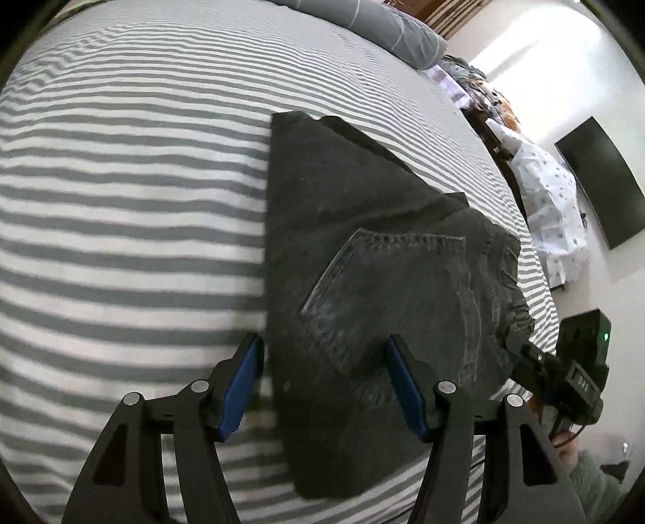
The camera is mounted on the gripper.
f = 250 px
In terms of distance to the camera, which is greater: the point at <397, 107> or the striped bed sheet seen at <120, 201>? Answer in a sentence.
Of the point at <397, 107> and the striped bed sheet seen at <120, 201>, the camera is farther from the point at <397, 107>.

Which one is farther, camera-wise: the point at <315, 257> or the point at <481, 196>? Answer in a sentence.
Checking the point at <315, 257> against the point at <481, 196>, the farther from the camera turns out to be the point at <481, 196>.

In terms of distance from the camera, does the point at <400, 244> exceed the point at <289, 71>? Yes or no?
No

Need to know if the point at <421, 119> is further from the camera than the point at <182, 287>. Yes or no?
Yes

